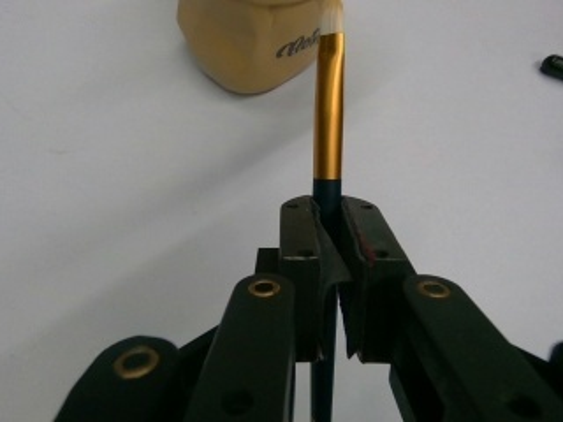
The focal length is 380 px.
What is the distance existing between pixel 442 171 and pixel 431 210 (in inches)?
1.01

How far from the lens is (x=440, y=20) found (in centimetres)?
25.4

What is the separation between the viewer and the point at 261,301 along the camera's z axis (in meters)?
0.07

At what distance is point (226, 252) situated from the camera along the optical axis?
18.1 cm

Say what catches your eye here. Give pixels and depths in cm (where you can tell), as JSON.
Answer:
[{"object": "cup", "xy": [255, 43], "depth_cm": 17.5}, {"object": "pen", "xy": [329, 106]}]

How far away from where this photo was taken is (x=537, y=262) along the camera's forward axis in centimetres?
20.2

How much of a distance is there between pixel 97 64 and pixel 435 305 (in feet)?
0.70

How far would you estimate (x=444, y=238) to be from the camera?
0.20 metres

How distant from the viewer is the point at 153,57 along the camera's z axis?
21.4 cm

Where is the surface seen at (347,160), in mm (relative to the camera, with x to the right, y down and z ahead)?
(36, -27, 207)

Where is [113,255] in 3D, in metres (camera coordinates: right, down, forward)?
(-0.076, 0.020, 0.174)

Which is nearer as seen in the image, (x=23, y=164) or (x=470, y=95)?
(x=23, y=164)

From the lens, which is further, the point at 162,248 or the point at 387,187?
the point at 387,187

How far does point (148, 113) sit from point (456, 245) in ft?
0.58

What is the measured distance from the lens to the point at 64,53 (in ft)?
0.68

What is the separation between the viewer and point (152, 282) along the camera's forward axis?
172mm

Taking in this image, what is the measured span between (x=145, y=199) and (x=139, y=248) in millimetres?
24

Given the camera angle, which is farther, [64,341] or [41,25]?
[41,25]
